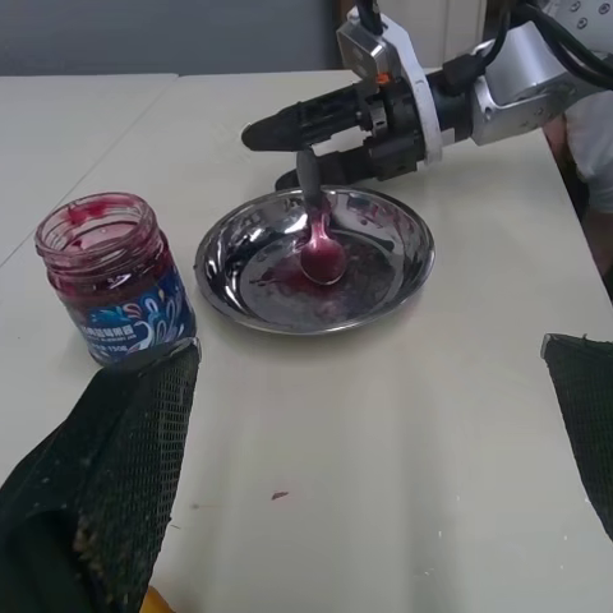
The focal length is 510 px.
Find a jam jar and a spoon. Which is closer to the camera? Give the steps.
Jam jar: pixel (104, 249), depth ≈ 21.8 cm
Spoon: pixel (322, 254), depth ≈ 30.4 cm
Compare the depths: 21.8 < 30.4
Answer: jam jar
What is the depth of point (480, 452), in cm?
21.9
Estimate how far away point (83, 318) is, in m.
0.233
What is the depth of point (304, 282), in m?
0.308
